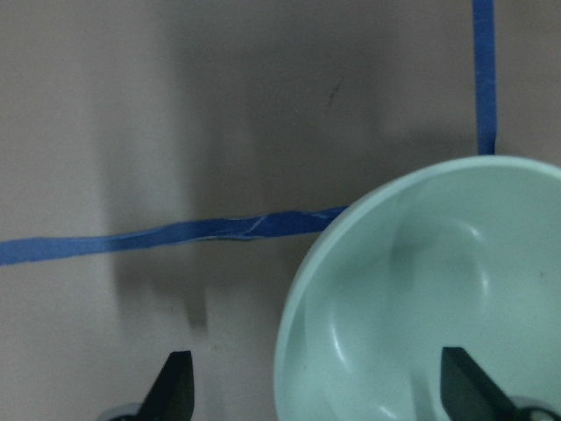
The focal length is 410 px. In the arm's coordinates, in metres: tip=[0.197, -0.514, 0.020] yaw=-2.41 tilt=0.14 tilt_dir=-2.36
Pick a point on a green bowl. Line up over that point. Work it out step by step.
Green bowl: pixel (444, 258)
Going straight down, the gripper lands at: (314, 357)
Offset right in the image ≈ 0.063 m
Offset up in the image ≈ 0.033 m
Image right, in the arm's axes = (cos(yaw), sin(yaw)) = (cos(-2.41), sin(-2.41)) = (-0.744, -0.668)
Image up, in the arm's axes = (-sin(yaw), cos(yaw)) = (0.668, -0.744)
Move = offset right · image right + offset up · image up = 0.063 · (-0.744, -0.668) + 0.033 · (0.668, -0.744) = (-0.025, -0.067) m
Goal = tip + move = (0.197, -0.514) + (-0.025, -0.067) = (0.172, -0.581) m
Distance to move = √((-0.025)² + (-0.067)²) = 0.072 m
Lined up already (within 0.02 m)? 0.072 ≥ 0.02, so no
